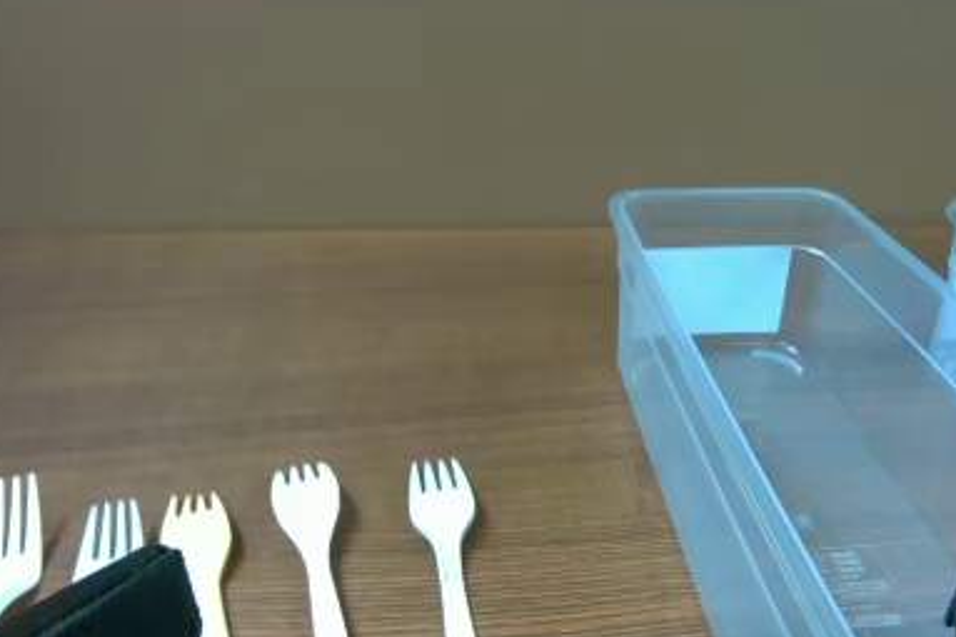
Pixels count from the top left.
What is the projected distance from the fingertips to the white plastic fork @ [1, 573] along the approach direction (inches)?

6 in

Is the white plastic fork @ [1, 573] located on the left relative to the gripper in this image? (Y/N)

Y

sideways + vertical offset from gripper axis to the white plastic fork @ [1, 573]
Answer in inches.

left 9 in, then down 6 in

